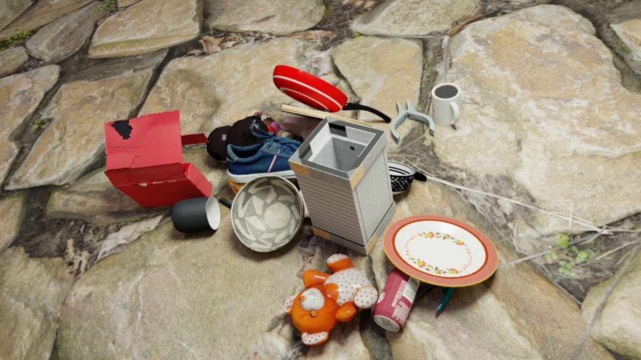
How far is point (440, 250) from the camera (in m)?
0.932
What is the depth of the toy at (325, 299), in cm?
90.7
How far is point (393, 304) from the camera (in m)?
0.861
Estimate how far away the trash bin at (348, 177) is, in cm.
99.3
